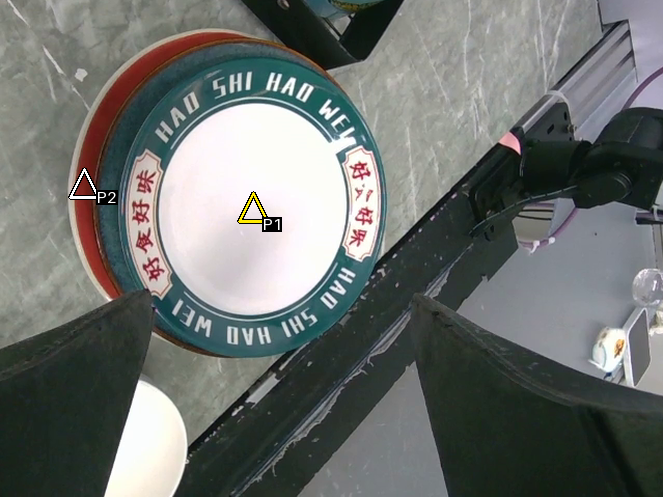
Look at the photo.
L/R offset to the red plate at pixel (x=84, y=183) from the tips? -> left 11.3 cm
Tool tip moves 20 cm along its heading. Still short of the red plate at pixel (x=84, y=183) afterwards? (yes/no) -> no
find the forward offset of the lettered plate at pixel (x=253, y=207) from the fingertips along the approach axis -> 14.1 cm
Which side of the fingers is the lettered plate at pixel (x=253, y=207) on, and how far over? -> left 2.6 cm
